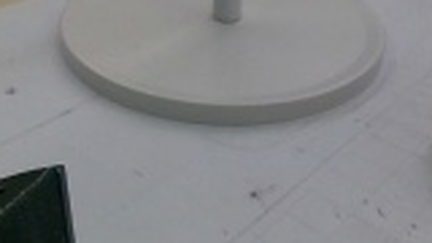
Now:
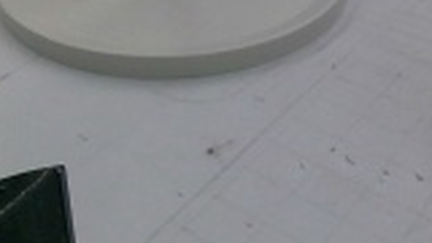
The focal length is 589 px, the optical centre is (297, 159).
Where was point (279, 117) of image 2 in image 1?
[317, 168]
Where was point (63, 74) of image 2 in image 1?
[120, 113]
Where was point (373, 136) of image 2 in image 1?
[403, 192]
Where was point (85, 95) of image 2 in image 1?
[140, 134]
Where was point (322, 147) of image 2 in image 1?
[356, 198]
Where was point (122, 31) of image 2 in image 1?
[177, 78]
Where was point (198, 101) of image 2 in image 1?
[243, 147]
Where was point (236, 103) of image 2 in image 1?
[277, 152]
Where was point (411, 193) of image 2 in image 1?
out of view
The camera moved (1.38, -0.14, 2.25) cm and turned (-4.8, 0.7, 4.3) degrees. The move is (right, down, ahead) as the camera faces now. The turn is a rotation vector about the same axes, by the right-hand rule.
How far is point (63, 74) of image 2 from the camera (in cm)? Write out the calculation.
Match in image 1: (120, 113)
Lens distortion: small
Corrected for the turn = (120, 113) rotated by (4.8, -0.7, -4.3) degrees = (106, 77)
Disparity in x = 106 - 63 = 43 px
Pixels from centre = 106 - 297 = -191 px
Depth = (focal length × move right - pixels from centre × move ahead) / disparity = (589 × 1.38 - (-191) × 2.25) / 43 = (812.82 - (-429.75)) / 43 = 1242.57 / 43 = 28.9 cm
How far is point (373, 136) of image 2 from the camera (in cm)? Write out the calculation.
Match in image 1: (403, 192)
Lens distortion: small
Corrected for the turn = (403, 192) rotated by (4.8, -0.7, -4.3) degrees = (396, 135)
Disparity in x = 396 - 373 = 23 px
Pixels from centre = 396 - 297 = 99 px
Depth = (focal length × move right - pixels from centre × move ahead) / disparity = (589 × 1.38 - 99 × 2.25) / 23 = (812.82 - 222.75) / 23 = 590.07 / 23 = 25.7 cm
